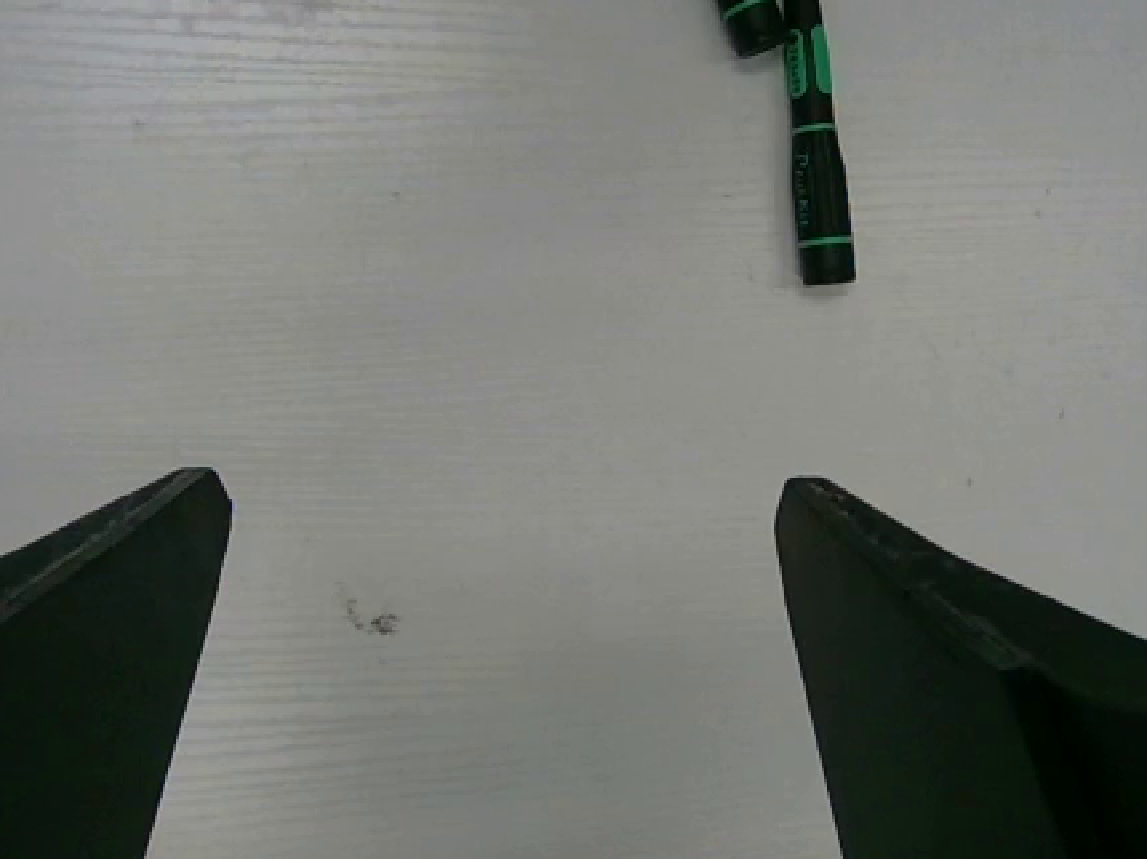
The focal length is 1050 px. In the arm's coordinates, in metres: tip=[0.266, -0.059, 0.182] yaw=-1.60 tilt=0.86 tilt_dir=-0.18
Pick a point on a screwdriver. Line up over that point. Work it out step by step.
Screwdriver: pixel (820, 172)
Spot straight below the gripper: (428, 414)
Error right in the picture: about 0.117 m
Error up in the picture: about 0.073 m
Picture right, in the arm's axes = (cos(yaw), sin(yaw)) = (cos(-1.60), sin(-1.60)) = (-0.029, -1.000)
Picture up, in the arm's axes = (-sin(yaw), cos(yaw)) = (1.000, -0.029)
Move = error right * picture right + error up * picture up = 0.117 * (-0.029, -1.000) + 0.073 * (1.000, -0.029) = (0.070, -0.119) m
Goal = tip + move = (0.266, -0.059) + (0.070, -0.119) = (0.336, -0.178) m
Length of the move = sqrt(0.070^2 + (-0.119)^2) = 0.138 m
Lined up before the move (within 0.02 m)? 0.138 >= 0.02, so no
